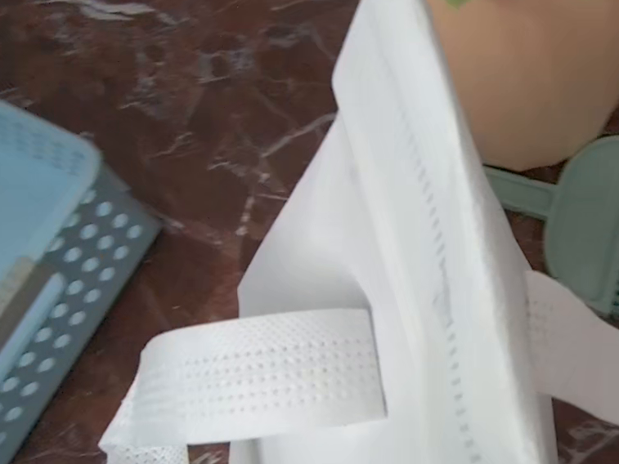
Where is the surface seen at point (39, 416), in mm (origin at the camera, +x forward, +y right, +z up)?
(398, -156, -109)

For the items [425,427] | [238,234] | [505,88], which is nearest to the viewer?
[425,427]

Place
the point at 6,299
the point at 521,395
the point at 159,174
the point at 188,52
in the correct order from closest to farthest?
the point at 521,395 < the point at 6,299 < the point at 159,174 < the point at 188,52

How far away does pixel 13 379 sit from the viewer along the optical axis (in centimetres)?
36.5

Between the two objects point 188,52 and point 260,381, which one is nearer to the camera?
point 260,381

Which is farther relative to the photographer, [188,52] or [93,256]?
[188,52]

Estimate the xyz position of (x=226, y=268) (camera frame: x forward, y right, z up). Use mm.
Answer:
(400, -48, -24)

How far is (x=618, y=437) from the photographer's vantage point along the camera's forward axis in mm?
277

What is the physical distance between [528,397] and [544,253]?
28.0 centimetres

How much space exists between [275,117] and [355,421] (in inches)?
12.99

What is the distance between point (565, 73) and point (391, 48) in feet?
0.601

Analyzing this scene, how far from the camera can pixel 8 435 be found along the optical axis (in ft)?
1.246

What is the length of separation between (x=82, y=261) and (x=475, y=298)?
32.5 centimetres

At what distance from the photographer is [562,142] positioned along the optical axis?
0.323 meters

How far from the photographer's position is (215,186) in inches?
16.89

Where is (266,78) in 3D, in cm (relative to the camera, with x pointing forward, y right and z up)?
(45.5, -2.4, 10.6)

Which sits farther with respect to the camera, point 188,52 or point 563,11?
point 188,52

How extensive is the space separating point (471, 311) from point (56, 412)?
0.369m

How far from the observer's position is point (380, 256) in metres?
0.129

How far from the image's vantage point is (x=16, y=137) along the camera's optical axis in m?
0.426

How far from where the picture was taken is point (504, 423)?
0.074 m

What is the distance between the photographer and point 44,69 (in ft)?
1.698

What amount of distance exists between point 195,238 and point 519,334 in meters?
0.354
